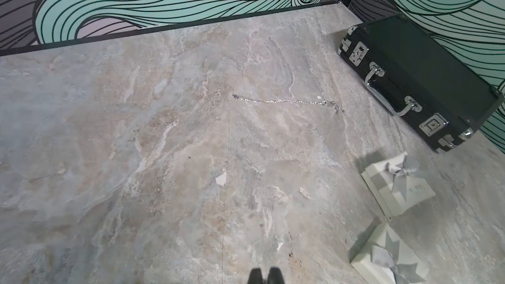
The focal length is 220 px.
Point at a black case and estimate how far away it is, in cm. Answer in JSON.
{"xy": [422, 83], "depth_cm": 39.8}
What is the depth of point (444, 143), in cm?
39.2
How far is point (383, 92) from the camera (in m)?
0.439
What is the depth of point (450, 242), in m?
0.328
